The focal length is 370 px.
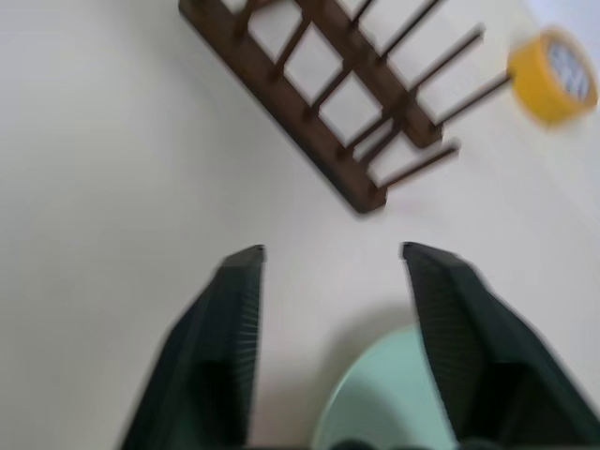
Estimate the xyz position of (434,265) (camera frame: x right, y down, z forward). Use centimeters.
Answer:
(3.2, 0.9, 8.5)

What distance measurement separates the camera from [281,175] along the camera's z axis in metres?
0.268

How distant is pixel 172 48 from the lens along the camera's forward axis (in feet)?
0.831

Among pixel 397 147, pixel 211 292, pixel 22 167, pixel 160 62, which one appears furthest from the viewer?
pixel 397 147

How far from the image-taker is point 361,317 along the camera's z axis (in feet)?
0.863

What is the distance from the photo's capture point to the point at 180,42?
0.845 feet

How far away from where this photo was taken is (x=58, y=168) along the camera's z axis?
205 millimetres

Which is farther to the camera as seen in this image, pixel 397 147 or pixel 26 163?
pixel 397 147

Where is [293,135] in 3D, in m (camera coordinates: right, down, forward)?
(-0.001, -0.066, 0.272)

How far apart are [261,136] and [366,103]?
11.1 centimetres

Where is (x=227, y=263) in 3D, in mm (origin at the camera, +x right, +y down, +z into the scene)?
(-16, 9, 86)

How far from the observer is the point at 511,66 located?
1.442 ft

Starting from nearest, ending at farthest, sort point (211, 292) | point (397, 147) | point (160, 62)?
point (211, 292) → point (160, 62) → point (397, 147)

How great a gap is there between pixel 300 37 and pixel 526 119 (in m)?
0.345

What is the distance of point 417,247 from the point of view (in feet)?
0.323

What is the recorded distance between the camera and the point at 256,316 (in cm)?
8.6

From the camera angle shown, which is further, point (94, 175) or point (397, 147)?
point (397, 147)

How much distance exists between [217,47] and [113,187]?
0.416 feet

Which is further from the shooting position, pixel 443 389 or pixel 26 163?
pixel 26 163

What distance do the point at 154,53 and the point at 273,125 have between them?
9.3 centimetres

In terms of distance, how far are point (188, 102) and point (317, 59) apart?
0.123 meters

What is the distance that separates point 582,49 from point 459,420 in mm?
600

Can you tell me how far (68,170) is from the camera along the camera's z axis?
0.681 ft
